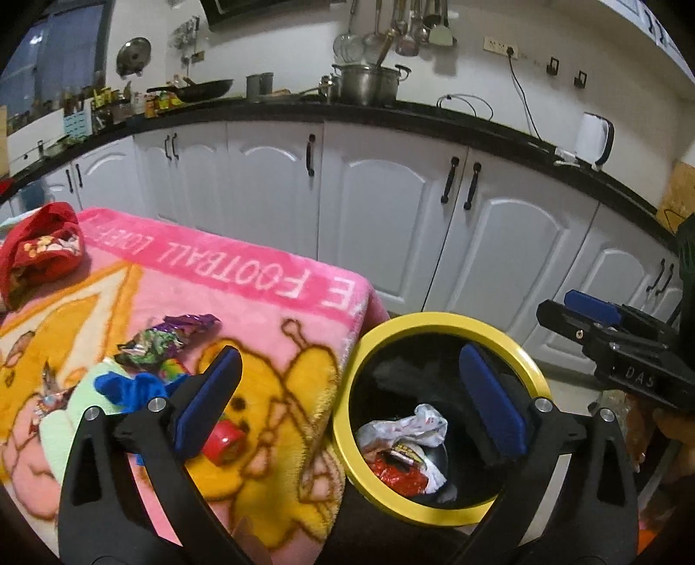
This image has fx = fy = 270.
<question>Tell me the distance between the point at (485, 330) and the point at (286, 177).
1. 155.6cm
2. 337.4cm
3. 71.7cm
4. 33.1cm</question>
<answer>3</answer>
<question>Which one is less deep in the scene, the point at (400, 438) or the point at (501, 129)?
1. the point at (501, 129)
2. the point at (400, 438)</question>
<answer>2</answer>
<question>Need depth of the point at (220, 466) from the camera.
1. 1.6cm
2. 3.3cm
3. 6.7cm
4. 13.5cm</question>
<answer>4</answer>
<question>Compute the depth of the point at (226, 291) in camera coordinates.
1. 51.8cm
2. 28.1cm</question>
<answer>2</answer>
